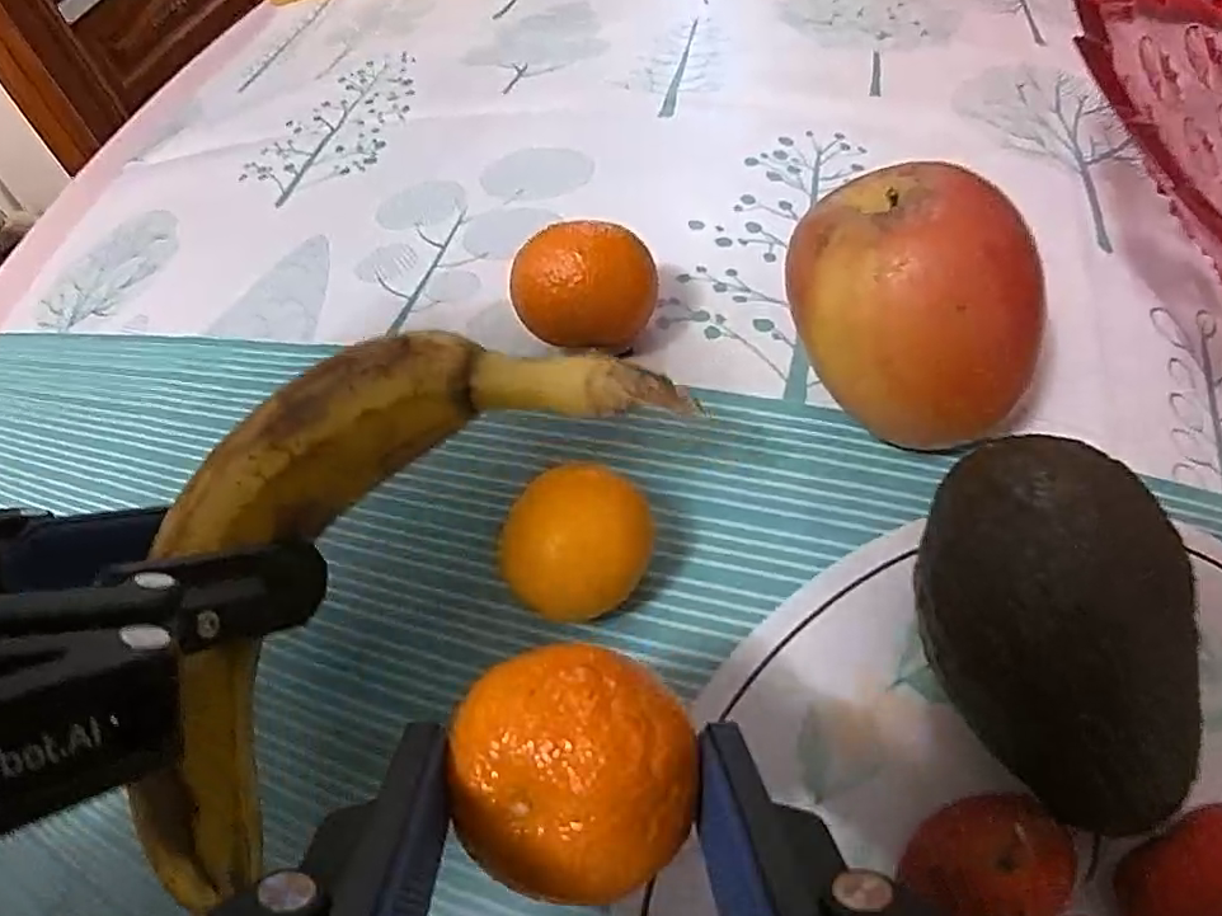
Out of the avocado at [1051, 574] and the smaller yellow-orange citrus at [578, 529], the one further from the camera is the smaller yellow-orange citrus.
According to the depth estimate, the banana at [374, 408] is 6.1 inches from the camera.
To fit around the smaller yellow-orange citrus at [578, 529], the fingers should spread 1.2 inches.
